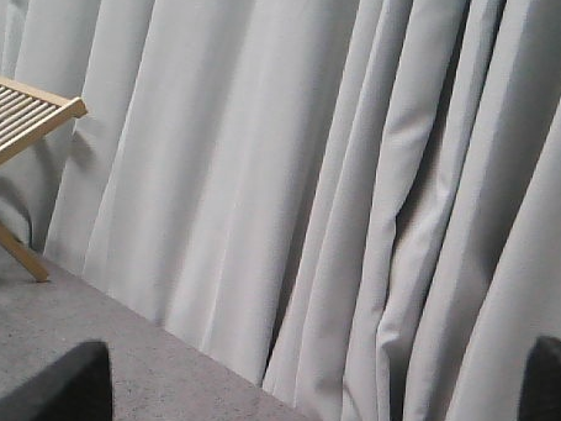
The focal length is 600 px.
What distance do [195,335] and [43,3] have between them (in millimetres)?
573

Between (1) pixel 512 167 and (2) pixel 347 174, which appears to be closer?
(1) pixel 512 167

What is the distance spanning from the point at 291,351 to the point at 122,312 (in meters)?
0.283

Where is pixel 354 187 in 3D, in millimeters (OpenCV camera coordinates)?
(80, -25, 645)

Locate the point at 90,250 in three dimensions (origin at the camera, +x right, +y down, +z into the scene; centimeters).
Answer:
(-28.5, 6.0, 94.2)

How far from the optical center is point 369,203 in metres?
0.651

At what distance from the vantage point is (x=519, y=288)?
0.541m

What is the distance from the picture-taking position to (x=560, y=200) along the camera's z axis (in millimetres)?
525

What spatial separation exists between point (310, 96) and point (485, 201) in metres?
0.255

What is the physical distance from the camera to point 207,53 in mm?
818

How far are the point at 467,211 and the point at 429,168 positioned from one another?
0.239 feet

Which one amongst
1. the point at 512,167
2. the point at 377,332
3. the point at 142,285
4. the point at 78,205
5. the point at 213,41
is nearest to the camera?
the point at 512,167

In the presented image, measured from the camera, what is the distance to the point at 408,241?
596mm

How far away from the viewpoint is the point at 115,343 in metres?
0.770

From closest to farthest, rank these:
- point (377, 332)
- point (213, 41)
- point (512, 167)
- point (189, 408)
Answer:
point (512, 167) → point (377, 332) → point (189, 408) → point (213, 41)

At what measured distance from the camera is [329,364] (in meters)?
0.678

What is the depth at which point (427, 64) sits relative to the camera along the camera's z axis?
1.965ft

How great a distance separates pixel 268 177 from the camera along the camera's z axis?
2.394 ft

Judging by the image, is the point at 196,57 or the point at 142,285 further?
the point at 142,285

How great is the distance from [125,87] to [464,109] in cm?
52.0

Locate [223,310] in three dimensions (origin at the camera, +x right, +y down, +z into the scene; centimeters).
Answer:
(-7.2, 12.8, 78.0)

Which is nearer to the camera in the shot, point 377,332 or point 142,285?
point 377,332

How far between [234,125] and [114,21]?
249mm
